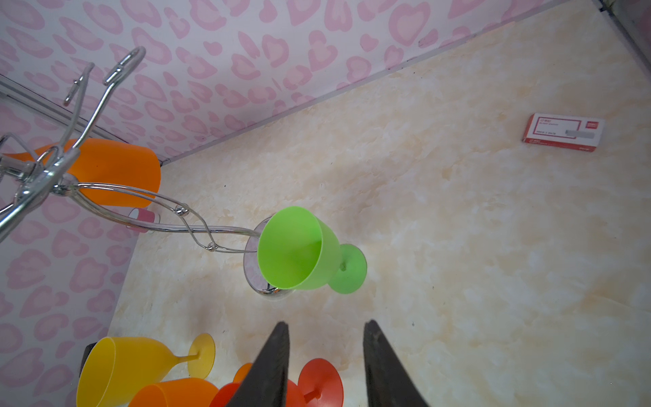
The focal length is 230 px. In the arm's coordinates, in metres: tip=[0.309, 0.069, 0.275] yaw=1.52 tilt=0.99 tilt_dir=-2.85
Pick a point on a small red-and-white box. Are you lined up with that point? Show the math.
Small red-and-white box: pixel (564, 132)
Going straight down, the gripper lands at: (411, 322)
Offset right in the image ≈ 0.226 m
Offset up in the image ≈ 0.210 m
Image right, in the arm's axes = (cos(yaw), sin(yaw)) = (cos(1.52), sin(1.52)) = (0.051, 0.999)
Image up, in the arm's axes = (-sin(yaw), cos(yaw)) = (-0.999, 0.051)
Move = offset right * image right + offset up * image up = 0.226 * (0.051, 0.999) + 0.210 * (-0.999, 0.051) = (-0.198, 0.236) m
Target = tip + move = (0.309, 0.069) + (-0.198, 0.236) = (0.111, 0.305) m
Length of the move = sqrt((-0.198)^2 + 0.236^2) = 0.308 m
Lined up (within 0.02 m)? 0.308 >= 0.02, so no
